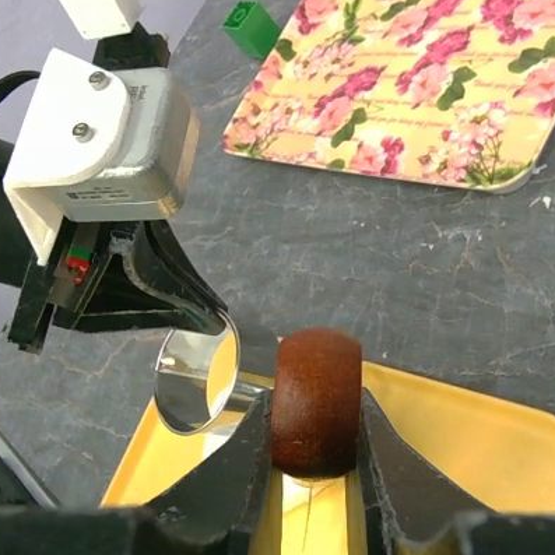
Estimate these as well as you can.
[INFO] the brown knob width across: 0.6 in
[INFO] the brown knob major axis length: 1.0 in
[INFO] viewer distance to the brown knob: 4.0 in
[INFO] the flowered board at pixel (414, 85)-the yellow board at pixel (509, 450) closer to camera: The yellow board
